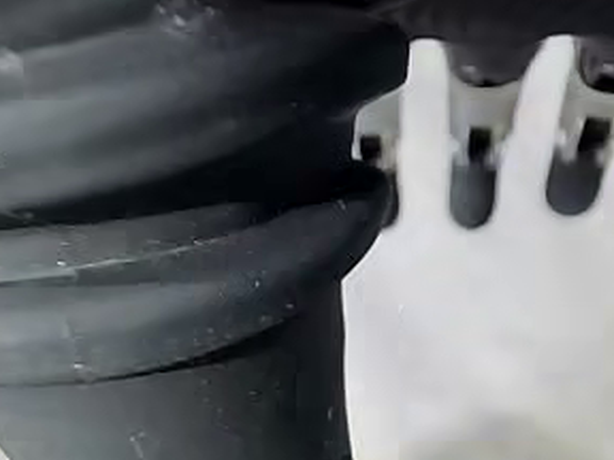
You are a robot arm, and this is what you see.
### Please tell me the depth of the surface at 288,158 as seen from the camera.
The surface at 288,158 sits about 0.067 metres away.

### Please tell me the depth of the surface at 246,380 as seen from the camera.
The surface at 246,380 sits about 0.074 metres away.

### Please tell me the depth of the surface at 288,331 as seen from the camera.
The surface at 288,331 sits about 0.075 metres away.

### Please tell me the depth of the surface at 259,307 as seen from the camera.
The surface at 259,307 sits about 0.068 metres away.

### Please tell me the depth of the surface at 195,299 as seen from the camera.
The surface at 195,299 sits about 0.065 metres away.

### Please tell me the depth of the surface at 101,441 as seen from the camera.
The surface at 101,441 sits about 0.072 metres away.

